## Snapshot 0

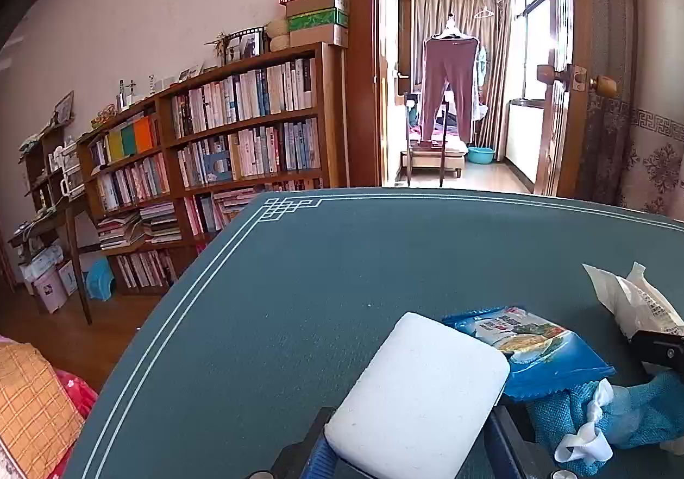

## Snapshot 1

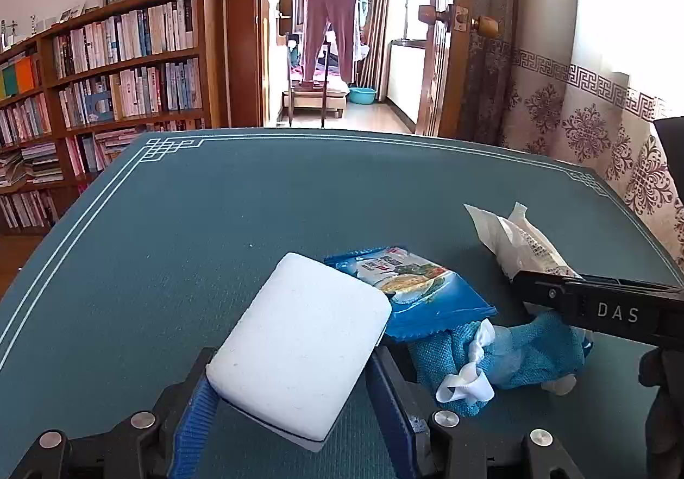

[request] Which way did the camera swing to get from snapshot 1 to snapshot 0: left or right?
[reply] Left
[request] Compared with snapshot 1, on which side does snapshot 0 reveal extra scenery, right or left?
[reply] Left
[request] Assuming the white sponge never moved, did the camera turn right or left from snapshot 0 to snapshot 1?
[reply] Right
